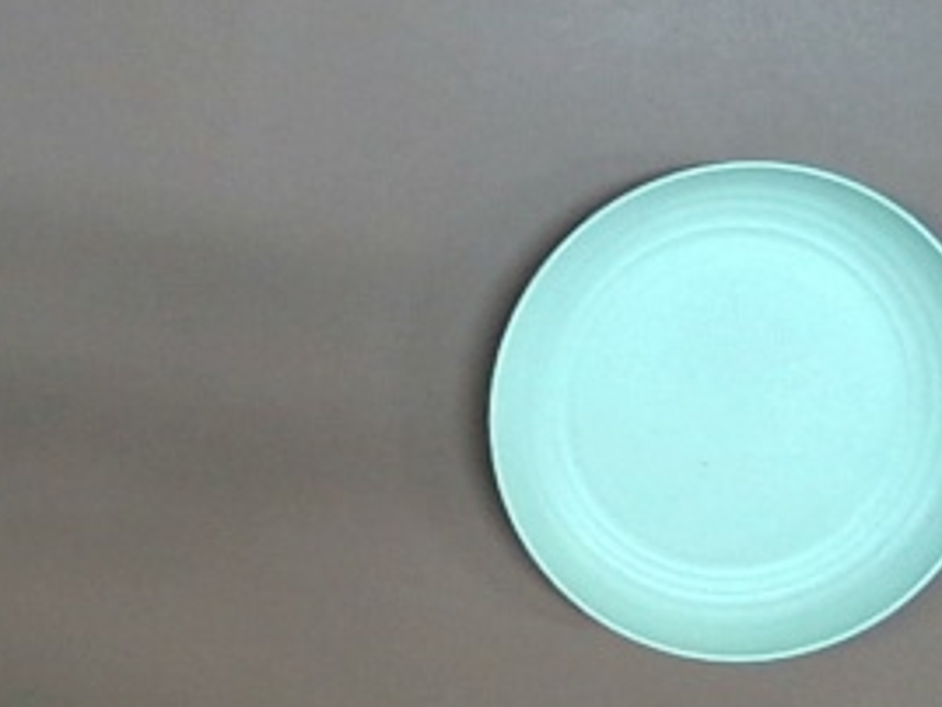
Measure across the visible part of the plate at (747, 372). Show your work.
True size ≈ 22.3 cm
Edge pixels: (745, 162), (745, 659)
Size in the image = 659 − 162 = 497 px
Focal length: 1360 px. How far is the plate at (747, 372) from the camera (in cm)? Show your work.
Distance from the camera = focal length × true size ÷ size in the image = 1360 × 22.3 ÷ 497 = 61.0 cm
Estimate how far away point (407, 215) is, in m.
0.602
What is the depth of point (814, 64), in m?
0.591
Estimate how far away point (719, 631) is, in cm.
61.1
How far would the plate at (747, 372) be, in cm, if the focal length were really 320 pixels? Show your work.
Distance from the camera = focal length × true size ÷ size in the image = 320 × 22.3 ÷ 497 = 14.4 cm
